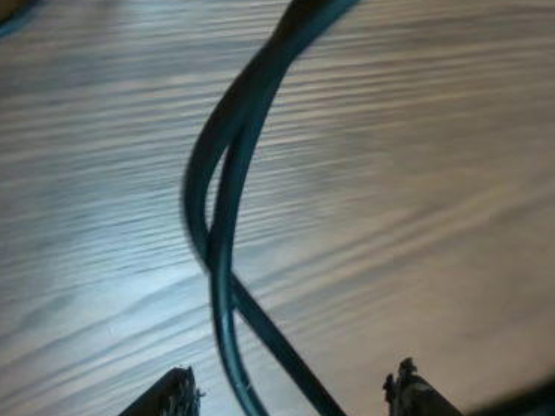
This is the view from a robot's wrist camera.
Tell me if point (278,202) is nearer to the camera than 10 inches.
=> Yep.
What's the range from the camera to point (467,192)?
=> About 252 millimeters.
